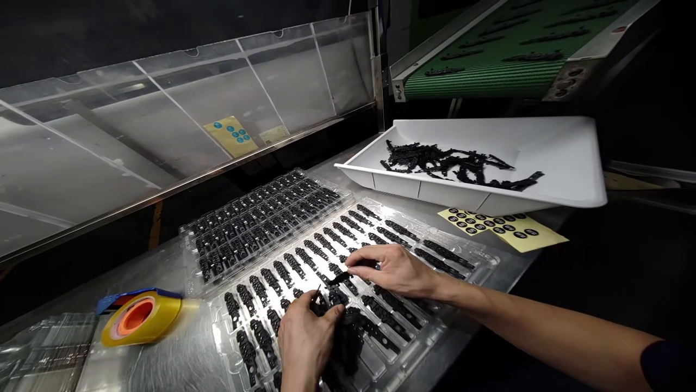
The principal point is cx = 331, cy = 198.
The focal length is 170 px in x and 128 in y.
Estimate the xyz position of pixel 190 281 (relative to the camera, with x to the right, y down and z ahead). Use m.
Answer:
(-0.319, 0.251, 0.388)

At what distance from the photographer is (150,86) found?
1.191ft

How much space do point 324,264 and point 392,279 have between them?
0.185 metres

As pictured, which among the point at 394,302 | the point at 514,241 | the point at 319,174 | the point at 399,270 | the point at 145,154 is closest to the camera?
the point at 399,270

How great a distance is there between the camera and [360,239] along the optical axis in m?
0.398

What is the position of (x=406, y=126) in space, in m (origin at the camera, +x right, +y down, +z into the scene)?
(0.289, -0.362, 0.655)

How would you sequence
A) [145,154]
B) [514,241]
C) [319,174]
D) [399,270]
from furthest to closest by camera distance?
1. [319,174]
2. [145,154]
3. [514,241]
4. [399,270]

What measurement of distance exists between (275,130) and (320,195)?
324 mm

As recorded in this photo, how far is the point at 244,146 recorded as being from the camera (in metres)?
0.540

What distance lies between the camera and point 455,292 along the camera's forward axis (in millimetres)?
205

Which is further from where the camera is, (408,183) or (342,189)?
(342,189)

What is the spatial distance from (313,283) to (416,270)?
22.4 cm

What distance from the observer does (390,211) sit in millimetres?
436

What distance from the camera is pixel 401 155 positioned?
58.0 centimetres

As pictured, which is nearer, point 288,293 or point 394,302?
point 394,302

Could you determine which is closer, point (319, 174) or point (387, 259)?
point (387, 259)

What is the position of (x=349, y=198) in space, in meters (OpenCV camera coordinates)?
(0.054, 0.004, 0.499)

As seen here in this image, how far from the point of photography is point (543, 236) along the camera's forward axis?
32.0 cm

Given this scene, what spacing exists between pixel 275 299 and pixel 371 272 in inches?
9.18

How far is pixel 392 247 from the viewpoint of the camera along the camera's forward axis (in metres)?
0.234

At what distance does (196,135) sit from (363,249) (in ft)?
1.885

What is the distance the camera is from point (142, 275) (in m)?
0.504

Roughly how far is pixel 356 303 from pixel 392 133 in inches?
27.84
